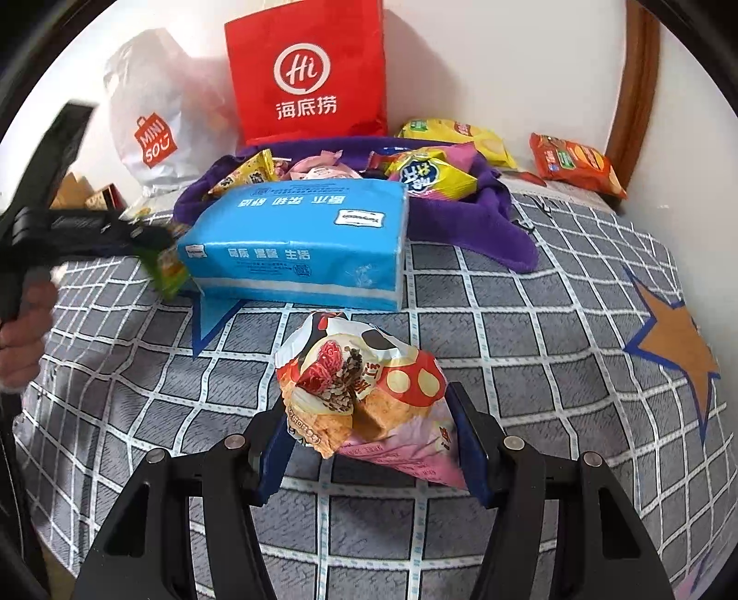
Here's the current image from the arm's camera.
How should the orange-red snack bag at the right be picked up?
Gently, without crushing the contents
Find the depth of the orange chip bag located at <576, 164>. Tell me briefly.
Maybe 33.9 cm.
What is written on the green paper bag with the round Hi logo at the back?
The bag is red, not green; it says 海底捞
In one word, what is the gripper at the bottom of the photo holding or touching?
Packet
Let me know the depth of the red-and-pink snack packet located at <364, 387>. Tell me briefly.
Roughly 7.7 cm from the viewpoint.
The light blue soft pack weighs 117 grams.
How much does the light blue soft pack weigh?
The light blue soft pack weighs 117 grams.
